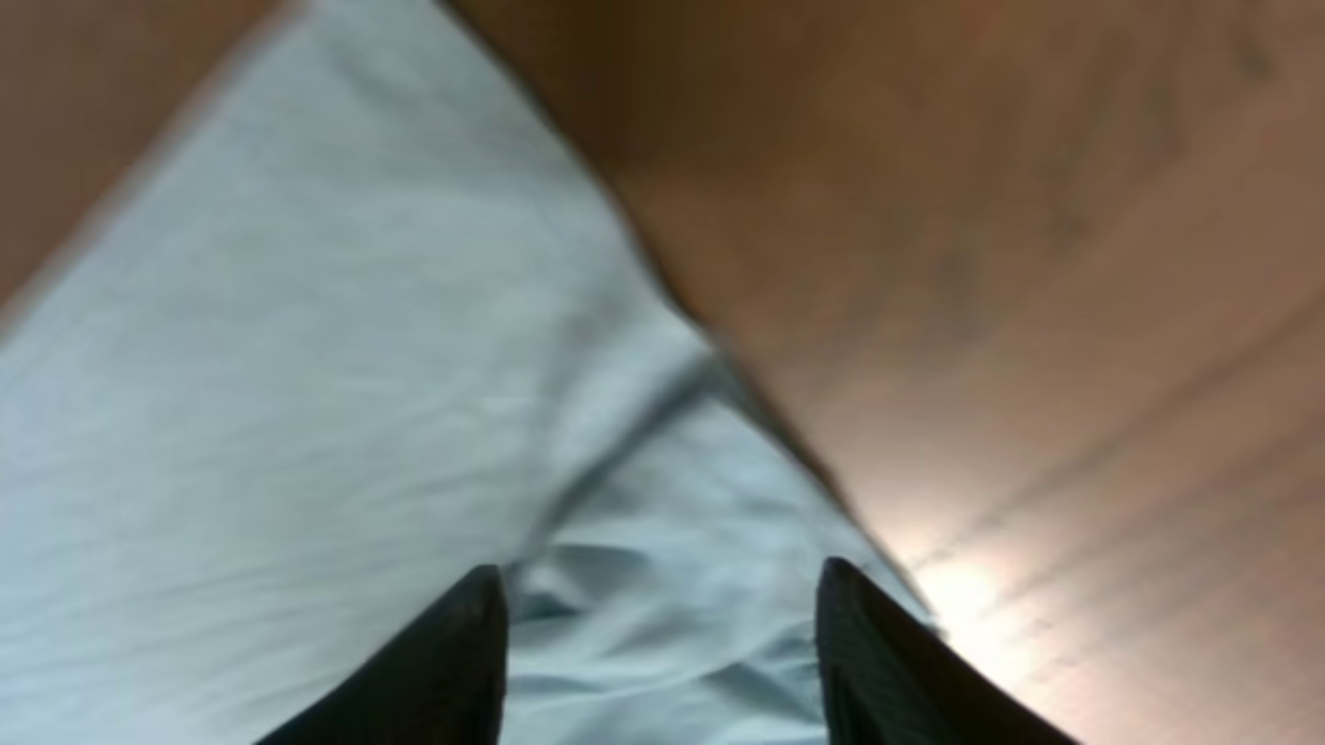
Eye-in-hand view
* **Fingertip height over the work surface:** 4.1 in
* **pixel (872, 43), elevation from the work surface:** 0.0 in
